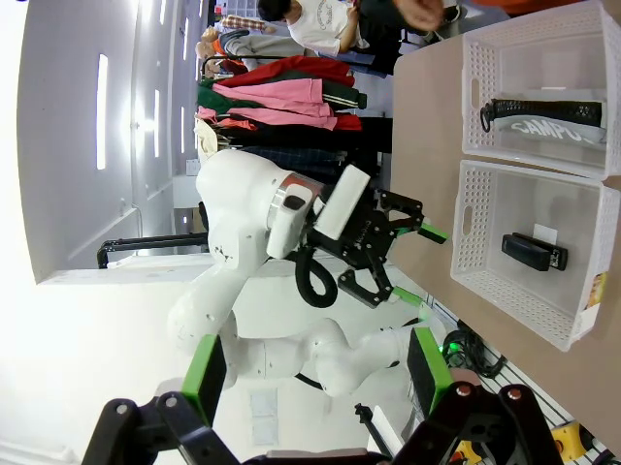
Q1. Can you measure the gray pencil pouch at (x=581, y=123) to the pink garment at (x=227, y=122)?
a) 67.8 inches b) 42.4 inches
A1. a

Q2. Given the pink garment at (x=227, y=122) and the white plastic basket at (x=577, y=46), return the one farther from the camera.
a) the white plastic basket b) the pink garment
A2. b

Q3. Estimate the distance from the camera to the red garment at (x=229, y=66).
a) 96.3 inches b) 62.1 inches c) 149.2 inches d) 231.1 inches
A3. a

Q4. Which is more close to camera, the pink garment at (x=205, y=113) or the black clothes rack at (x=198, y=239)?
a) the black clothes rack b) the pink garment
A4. b

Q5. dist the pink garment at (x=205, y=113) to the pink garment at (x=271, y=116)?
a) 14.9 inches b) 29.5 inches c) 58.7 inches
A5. a

